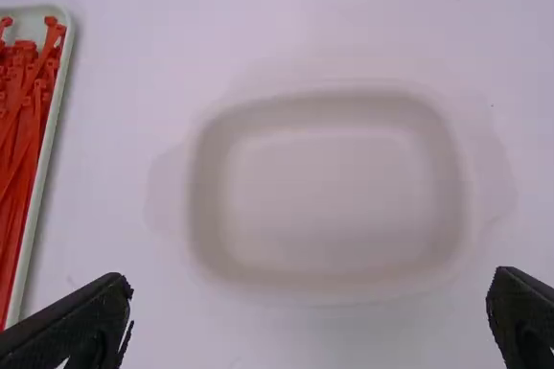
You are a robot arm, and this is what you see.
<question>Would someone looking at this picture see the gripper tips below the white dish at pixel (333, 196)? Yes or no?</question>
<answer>yes</answer>
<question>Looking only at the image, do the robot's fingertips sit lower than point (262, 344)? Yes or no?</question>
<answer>no</answer>
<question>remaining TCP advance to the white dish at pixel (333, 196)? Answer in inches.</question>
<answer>6.5 in</answer>
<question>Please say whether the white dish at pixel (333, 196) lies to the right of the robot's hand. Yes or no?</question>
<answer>yes</answer>
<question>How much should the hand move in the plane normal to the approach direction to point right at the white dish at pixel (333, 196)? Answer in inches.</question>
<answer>right: 0.7 in / down: 3.0 in</answer>
